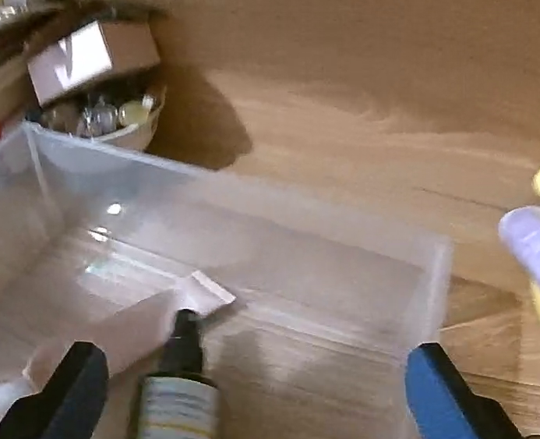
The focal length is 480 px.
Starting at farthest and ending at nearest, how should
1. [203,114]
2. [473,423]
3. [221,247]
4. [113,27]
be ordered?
1. [203,114]
2. [113,27]
3. [221,247]
4. [473,423]

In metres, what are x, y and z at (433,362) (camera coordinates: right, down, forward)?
(0.037, 0.031, 0.099)

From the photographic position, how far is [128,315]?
0.807ft

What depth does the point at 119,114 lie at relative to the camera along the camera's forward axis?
1.036 feet

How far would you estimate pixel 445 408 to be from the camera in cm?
8.8

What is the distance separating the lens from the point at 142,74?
34.5 centimetres

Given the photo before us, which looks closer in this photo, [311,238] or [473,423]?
[473,423]

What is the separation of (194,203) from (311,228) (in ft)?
0.211

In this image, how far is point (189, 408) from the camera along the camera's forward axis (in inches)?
7.39

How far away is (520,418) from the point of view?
0.713ft

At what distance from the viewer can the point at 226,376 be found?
23.6cm

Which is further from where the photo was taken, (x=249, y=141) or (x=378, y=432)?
(x=249, y=141)

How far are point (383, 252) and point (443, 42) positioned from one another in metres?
0.157

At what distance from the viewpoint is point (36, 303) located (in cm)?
26.2

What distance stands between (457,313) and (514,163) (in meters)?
0.128

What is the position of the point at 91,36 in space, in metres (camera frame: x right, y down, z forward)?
(-0.117, -0.122, 0.286)

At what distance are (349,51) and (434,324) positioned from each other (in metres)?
0.208

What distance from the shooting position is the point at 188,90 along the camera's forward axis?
370mm

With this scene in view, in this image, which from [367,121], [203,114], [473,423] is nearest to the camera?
[473,423]

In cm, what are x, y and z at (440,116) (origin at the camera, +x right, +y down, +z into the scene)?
(12.1, -7.3, 32.1)

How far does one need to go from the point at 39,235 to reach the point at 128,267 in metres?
0.069

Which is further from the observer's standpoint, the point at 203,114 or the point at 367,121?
the point at 203,114

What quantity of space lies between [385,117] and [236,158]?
0.407 ft
